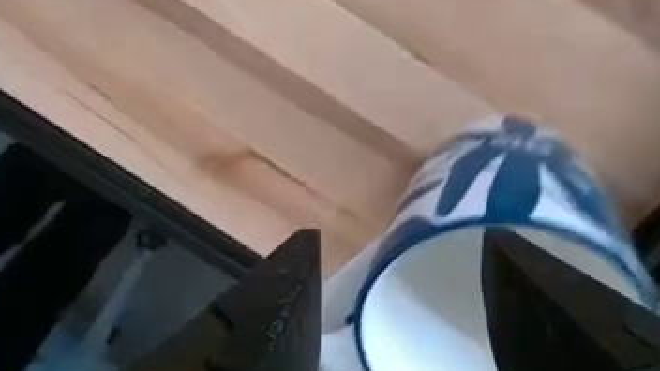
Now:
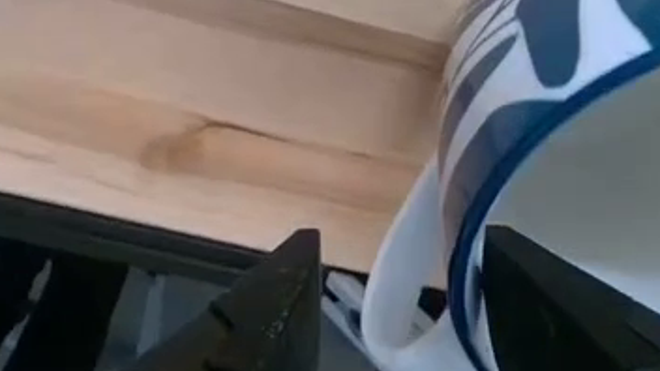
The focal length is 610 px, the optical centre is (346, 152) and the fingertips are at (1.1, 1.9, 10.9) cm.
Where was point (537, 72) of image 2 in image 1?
[437, 205]
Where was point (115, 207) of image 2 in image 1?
[165, 186]
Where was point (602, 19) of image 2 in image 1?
[477, 191]
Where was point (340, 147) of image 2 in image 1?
[336, 202]
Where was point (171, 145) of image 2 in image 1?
[222, 159]
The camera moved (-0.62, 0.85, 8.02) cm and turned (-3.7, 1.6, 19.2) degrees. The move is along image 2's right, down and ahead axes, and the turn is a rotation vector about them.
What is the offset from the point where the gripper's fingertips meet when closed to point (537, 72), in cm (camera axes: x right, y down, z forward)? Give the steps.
Same point in image 1: (437, 205)
Lens distortion: small
With the camera's turn undone = (437, 205) rotated by (3.7, -1.6, -19.2) degrees = (426, 136)
Shift in x = 426 - 537 = -111 px
Pixels from centre = 426 - 346 = 80 px
Depth = (focal length * move right - pixels from centre * move ahead) / shift = (610 * (-0.62) - 80 * 8.02) / (-111) = (-378.2 - 641.6) / (-111) = -1019.8 / (-111) = 9.2 cm
Right of the camera = (x - centre x) * depth / focal length = (537 - 346) * 9.2 / 610 = 2.9 cm
Down from the camera = (y - centre y) * depth / focal length = (72 - 152) * 9.2 / 610 = -1.2 cm
From the fingertips = (right, down, depth) - fingertips = (2.9, -1.2, 9.2) - (1.1, 1.9, 10.9) = (1.8, -3.1, -1.7) cm
Between the fingers? no
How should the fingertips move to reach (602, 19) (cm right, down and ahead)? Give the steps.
Same point in image 1: (477, 191)
Lens distortion: small
With the camera's turn undone = (477, 191) rotated by (3.7, -1.6, -19.2) degrees = (459, 110)
Shift in x = 459 - 602 = -143 px
Pixels from centre = 459 - 346 = 113 px
Depth = (focal length * move right - pixels from centre * move ahead) / shift = (610 * (-0.62) - 113 * 8.02) / (-143) = (-378.2 - 906.26) / (-143) = -1284.46 / (-143) = 9.0 cm
Right of the camera = (x - centre x) * depth / focal length = (602 - 346) * 9.0 / 610 = 3.8 cm
Down from the camera = (y - centre y) * depth / focal length = (19 - 152) * 9.0 / 610 = -2.0 cm
From the fingertips = (right, down, depth) - fingertips = (3.8, -2.0, 9.0) - (1.1, 1.9, 10.9) = (2.7, -3.9, -1.9) cm
Between the fingers? no
